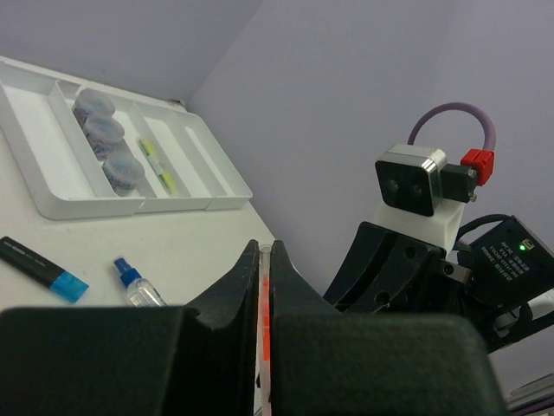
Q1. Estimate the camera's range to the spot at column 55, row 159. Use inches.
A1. Around 19.8 in

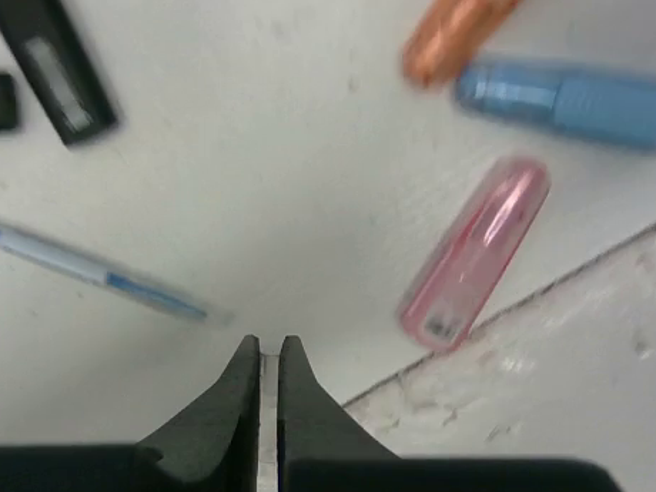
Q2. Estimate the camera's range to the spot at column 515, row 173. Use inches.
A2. Around 9.6 in

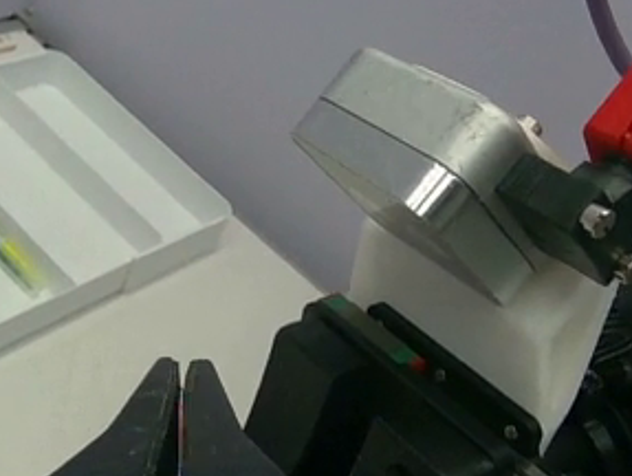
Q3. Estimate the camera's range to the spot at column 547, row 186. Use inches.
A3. Around 5.5 in

